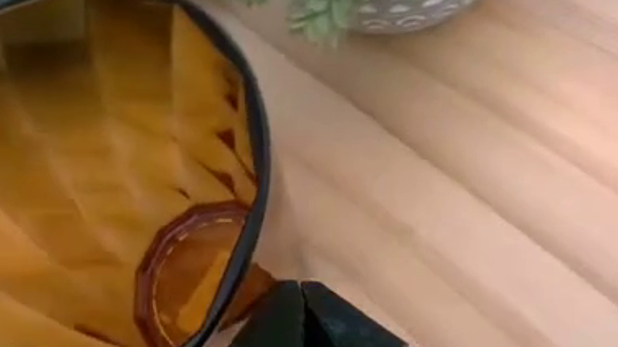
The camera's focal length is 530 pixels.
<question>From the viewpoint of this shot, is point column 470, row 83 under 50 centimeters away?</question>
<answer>Yes</answer>
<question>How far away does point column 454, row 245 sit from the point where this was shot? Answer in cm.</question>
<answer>18.7 centimeters</answer>
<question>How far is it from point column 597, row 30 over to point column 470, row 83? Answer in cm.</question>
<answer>4.8 centimeters</answer>
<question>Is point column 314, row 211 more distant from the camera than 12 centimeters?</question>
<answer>Yes</answer>
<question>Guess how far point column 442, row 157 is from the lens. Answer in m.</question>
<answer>0.201 meters</answer>
